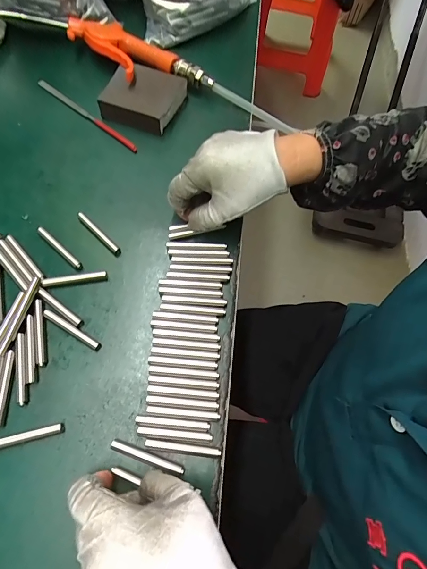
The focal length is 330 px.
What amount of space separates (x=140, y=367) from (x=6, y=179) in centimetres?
24.9

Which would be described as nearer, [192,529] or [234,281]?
[192,529]

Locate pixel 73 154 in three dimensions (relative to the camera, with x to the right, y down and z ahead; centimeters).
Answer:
(-15.4, -14.4, 36.6)

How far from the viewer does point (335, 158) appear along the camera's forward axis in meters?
0.275

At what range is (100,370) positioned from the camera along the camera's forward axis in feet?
0.922

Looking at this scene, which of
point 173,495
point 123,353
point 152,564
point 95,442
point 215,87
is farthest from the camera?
point 215,87

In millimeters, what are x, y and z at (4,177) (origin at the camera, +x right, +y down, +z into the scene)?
(-221, -114, 351)

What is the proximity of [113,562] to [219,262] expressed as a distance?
22.7 centimetres

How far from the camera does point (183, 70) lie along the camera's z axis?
0.396 meters

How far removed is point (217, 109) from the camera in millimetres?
401

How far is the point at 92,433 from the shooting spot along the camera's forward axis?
0.262 metres

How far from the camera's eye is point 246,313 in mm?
453

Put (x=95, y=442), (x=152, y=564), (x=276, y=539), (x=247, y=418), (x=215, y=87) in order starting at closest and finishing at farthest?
1. (x=152, y=564)
2. (x=95, y=442)
3. (x=276, y=539)
4. (x=215, y=87)
5. (x=247, y=418)

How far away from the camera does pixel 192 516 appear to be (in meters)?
0.197

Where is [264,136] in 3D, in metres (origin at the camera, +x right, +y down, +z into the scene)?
(0.043, -0.124, 0.279)

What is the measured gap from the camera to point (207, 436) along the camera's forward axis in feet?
0.849

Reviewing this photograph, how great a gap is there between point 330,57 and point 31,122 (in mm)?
1800

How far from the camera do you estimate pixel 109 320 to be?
0.974 ft

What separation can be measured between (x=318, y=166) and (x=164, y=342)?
0.197 metres

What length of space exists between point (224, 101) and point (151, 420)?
0.360m

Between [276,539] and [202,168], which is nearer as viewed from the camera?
[202,168]

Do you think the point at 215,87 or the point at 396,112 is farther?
the point at 215,87

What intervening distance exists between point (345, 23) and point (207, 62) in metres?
1.869
